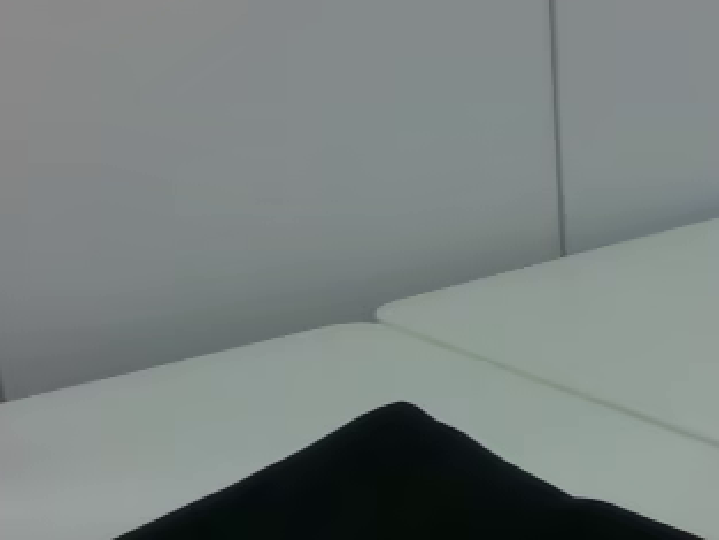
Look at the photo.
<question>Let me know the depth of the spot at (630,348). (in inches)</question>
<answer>Depth: 29.2 in.</answer>
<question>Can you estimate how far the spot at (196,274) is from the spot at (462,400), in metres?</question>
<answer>0.246 m or so.</answer>
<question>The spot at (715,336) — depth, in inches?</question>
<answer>Roughly 29.5 in from the viewpoint.</answer>
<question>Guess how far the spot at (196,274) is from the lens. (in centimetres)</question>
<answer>87.1 cm from the camera.</answer>
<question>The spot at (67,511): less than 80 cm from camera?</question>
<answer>Yes</answer>
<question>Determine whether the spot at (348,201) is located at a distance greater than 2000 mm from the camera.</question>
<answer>No</answer>
